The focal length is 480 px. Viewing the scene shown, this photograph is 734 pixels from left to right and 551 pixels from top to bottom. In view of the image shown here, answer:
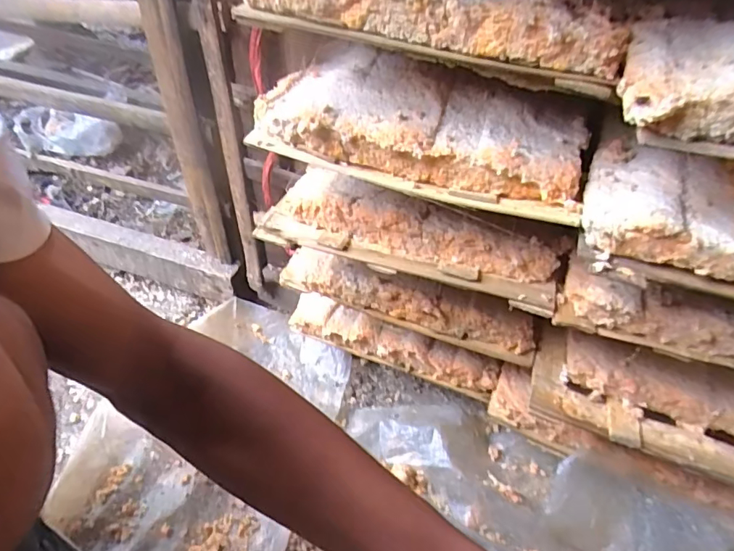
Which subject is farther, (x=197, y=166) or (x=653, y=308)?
(x=197, y=166)

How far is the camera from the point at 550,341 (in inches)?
17.21

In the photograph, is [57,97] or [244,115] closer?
[244,115]

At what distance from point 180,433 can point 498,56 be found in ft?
0.938

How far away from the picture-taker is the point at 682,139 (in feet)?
0.744

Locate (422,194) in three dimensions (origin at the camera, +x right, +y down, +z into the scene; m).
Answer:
(0.036, -0.053, 0.316)

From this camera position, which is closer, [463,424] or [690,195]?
[690,195]

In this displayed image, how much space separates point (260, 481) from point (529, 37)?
0.947 ft

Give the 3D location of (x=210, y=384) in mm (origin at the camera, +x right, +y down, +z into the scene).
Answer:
(-90, 63, 279)

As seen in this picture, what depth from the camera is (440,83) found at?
354 millimetres

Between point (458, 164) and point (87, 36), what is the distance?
2.996 feet

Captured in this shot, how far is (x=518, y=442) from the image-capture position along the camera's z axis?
52.2 centimetres

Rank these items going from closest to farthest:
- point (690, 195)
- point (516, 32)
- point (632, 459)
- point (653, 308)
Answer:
point (516, 32) → point (690, 195) → point (653, 308) → point (632, 459)

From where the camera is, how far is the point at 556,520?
1.375 ft

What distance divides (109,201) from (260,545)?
0.604 m

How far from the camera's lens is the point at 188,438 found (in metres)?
0.290

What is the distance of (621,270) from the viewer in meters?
0.281

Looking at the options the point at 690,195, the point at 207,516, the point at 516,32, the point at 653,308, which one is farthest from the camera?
the point at 207,516

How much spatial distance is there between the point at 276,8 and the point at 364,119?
83 millimetres

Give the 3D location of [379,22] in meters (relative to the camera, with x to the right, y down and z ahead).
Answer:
(0.007, -0.142, 0.271)

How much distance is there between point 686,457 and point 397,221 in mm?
282

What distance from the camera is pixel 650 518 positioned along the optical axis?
41.0cm

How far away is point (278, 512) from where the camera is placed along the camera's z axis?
0.283 meters
